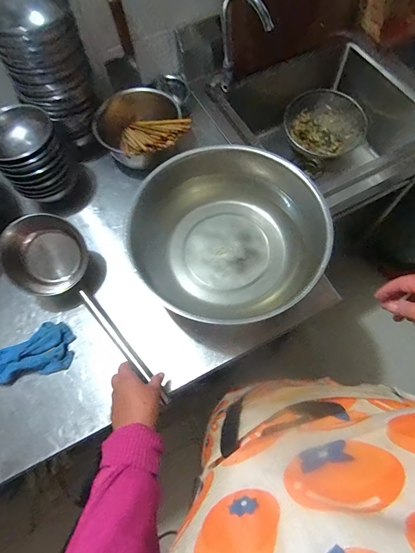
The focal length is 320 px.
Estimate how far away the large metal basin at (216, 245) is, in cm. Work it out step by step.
Edges: (125, 235), (334, 235)
Actual size ≈ 41.9 cm
Size in pixels = 334 − 125 = 209 px
Distance from the camera = focal length × actual size / size in pixels = 320 × 41.9 / 209 = 64.2 cm
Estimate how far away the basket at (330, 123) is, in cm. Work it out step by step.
Edges: (283, 123), (367, 123)
Actual size ≈ 28.3 cm
Size in pixels = 367 − 283 = 84 px
Distance from the camera = focal length × actual size / size in pixels = 320 × 28.3 / 84 = 107.8 cm
